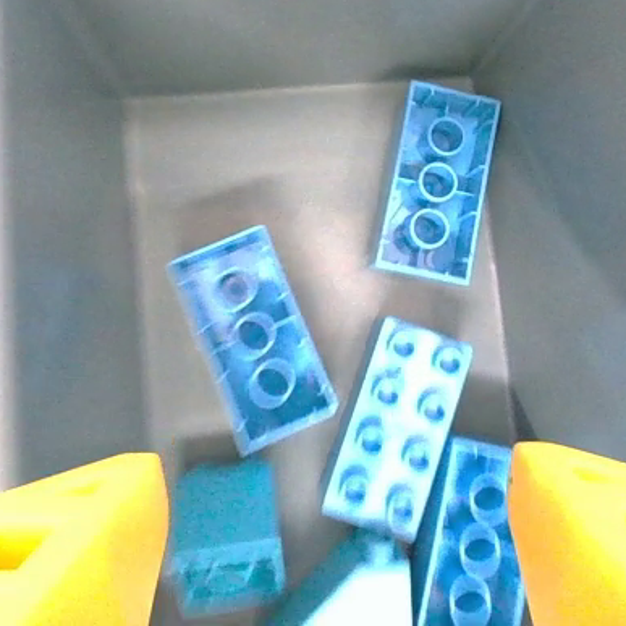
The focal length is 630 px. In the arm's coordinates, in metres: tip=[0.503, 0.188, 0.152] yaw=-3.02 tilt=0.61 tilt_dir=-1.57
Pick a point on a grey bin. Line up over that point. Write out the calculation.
Grey bin: pixel (52, 254)
Going straight down, the gripper lands at: (306, 406)
Gap right in the image: about -0.058 m
Gap up in the image: about 0.039 m
Image right, in the arm's axes = (cos(yaw), sin(yaw)) = (cos(-3.02), sin(-3.02)) = (-0.993, -0.121)
Image up, in the arm's axes = (-sin(yaw), cos(yaw)) = (0.121, -0.993)
Move = gap right * image right + gap up * image up = -0.058 * (-0.993, -0.121) + 0.039 * (0.121, -0.993) = (0.062, -0.032) m
Target = tip + move = (0.503, 0.188) + (0.062, -0.032) = (0.565, 0.156) m
Distance to move = sqrt(0.062^2 + (-0.032)^2) = 0.070 m
Lined up already (within 0.02 m)? 0.070 >= 0.02, so no
